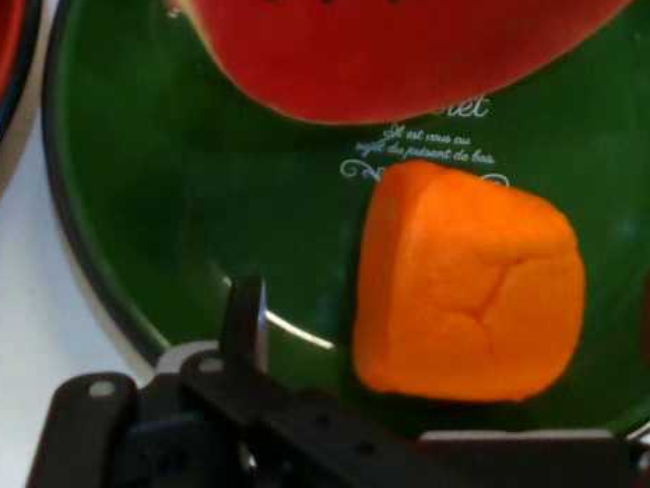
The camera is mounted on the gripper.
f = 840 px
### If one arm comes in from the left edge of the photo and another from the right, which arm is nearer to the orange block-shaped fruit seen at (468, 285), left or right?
right

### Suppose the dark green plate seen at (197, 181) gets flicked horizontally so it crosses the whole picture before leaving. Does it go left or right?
right

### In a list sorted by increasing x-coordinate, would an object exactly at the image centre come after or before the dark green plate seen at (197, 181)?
after

